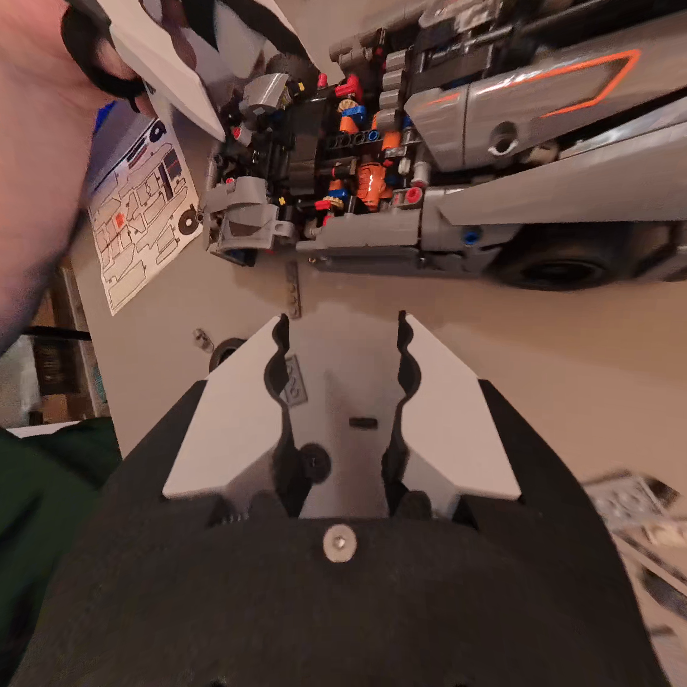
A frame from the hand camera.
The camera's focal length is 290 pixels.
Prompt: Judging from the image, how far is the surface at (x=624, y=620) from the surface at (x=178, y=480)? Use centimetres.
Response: 8.2 centimetres

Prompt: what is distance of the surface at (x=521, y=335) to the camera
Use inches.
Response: 5.7 inches

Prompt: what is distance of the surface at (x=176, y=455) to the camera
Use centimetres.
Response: 6.8 centimetres

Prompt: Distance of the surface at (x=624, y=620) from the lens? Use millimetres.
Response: 44 millimetres

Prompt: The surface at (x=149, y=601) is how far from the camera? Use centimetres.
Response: 4.3 centimetres

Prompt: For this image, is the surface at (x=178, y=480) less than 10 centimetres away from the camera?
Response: Yes

